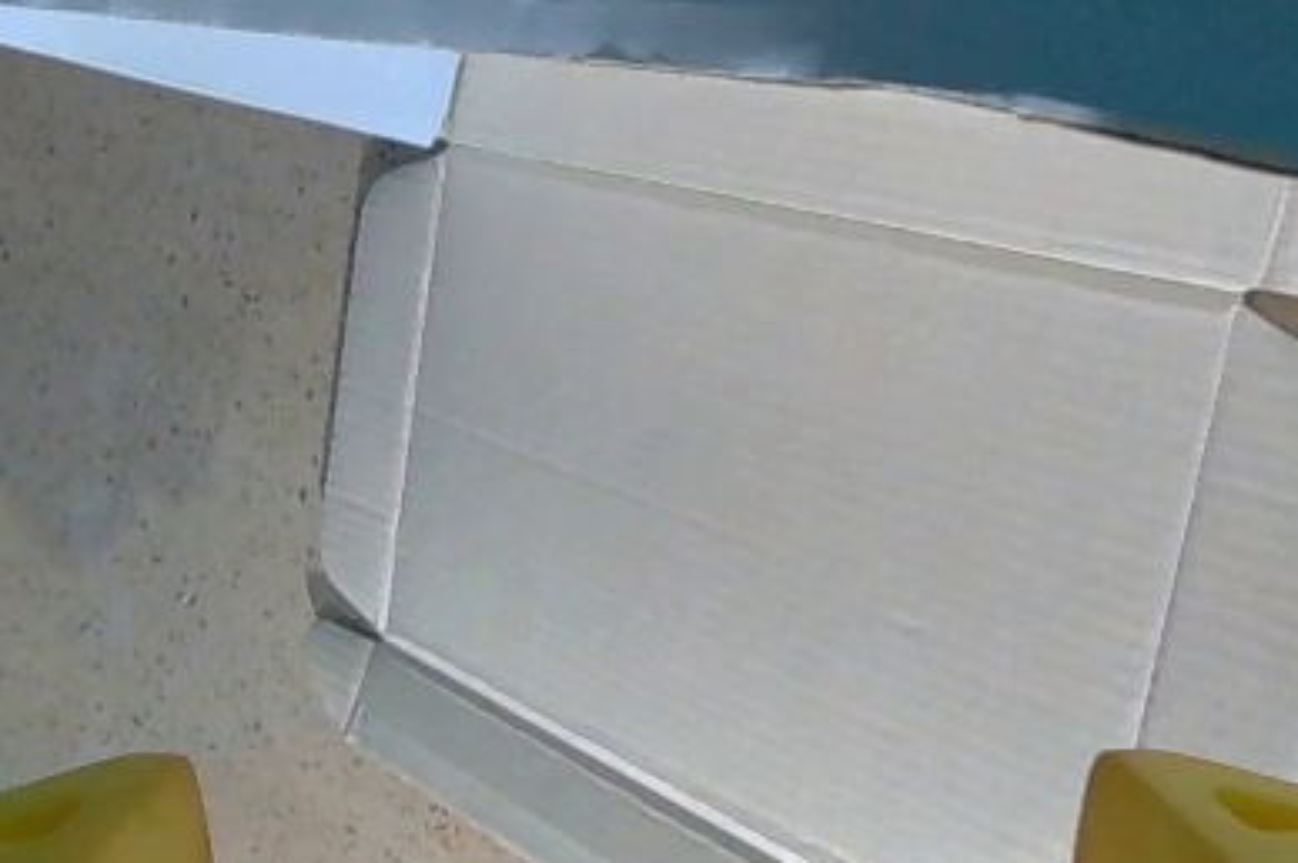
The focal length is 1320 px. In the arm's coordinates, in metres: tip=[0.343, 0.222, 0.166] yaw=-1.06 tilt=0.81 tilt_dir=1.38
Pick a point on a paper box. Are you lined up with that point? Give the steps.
Paper box: at (817, 523)
Spot straight below the gripper: (1234, 563)
Error right in the picture ≈ -0.079 m
Error up in the picture ≈ 0.003 m
Picture right, in the arm's axes = (cos(yaw), sin(yaw)) = (cos(-1.06), sin(-1.06)) = (0.489, -0.872)
Picture up, in the arm's axes = (-sin(yaw), cos(yaw)) = (0.872, 0.489)
Move = error right × picture right + error up × picture up = -0.079 × (0.489, -0.872) + 0.003 × (0.872, 0.489) = (-0.036, 0.070) m
Goal = tip + move = (0.343, 0.222) + (-0.036, 0.070) = (0.307, 0.292) m
Distance to move = √((-0.036)² + 0.070²) = 0.079 m
Lined up (within 0.02 m)? 0.079 ≥ 0.02, so no
